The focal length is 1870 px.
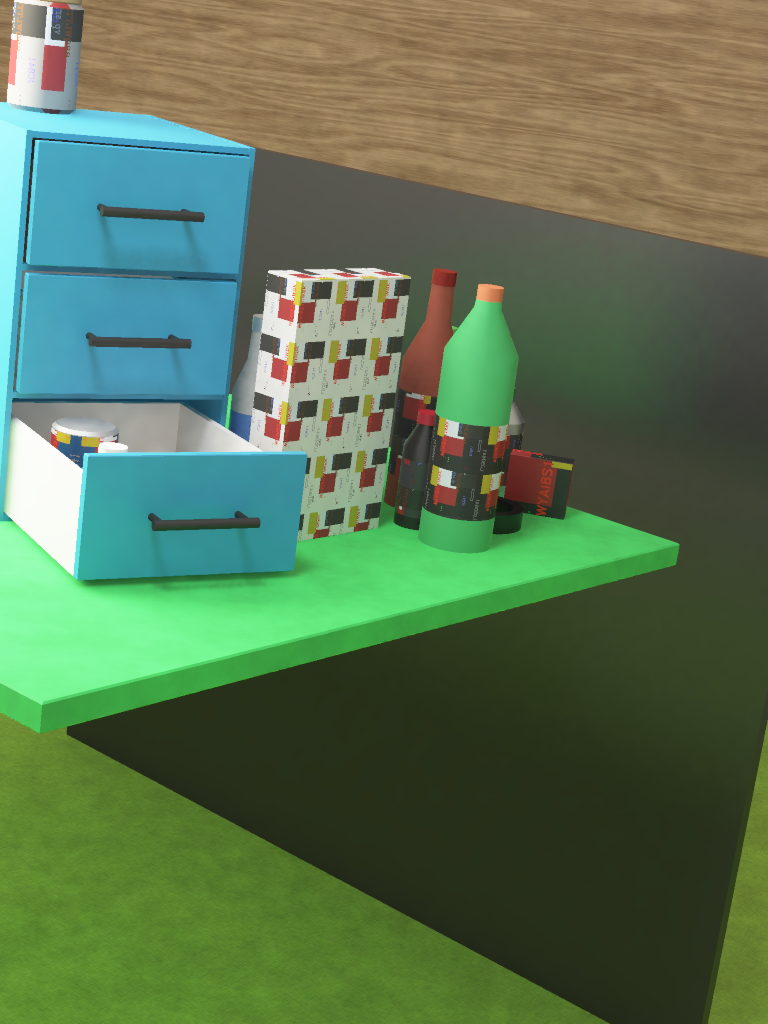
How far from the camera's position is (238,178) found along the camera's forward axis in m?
2.10

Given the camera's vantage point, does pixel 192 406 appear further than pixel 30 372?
Yes

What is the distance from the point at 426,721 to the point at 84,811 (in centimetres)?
71.4

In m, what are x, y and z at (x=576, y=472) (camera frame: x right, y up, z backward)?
(0.291, 0.060, -2.835)

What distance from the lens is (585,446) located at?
9.247ft

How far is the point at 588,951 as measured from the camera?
2.93 metres

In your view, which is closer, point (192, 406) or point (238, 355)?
point (192, 406)

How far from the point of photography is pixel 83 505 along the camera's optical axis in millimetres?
1889

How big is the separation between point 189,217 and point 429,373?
0.41 m

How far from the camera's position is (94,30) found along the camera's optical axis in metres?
5.62

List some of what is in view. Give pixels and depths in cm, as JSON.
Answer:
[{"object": "bottle", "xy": [470, 430], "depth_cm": 217.1}]

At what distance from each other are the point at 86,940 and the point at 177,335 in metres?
1.24

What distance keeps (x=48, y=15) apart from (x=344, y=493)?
65.1cm

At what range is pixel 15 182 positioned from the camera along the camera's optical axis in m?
2.01

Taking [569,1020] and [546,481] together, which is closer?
[546,481]

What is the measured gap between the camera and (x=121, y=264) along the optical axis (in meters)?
2.06

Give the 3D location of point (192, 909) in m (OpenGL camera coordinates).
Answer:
(-0.317, -0.658, -3.101)

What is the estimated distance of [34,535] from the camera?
79.69 inches
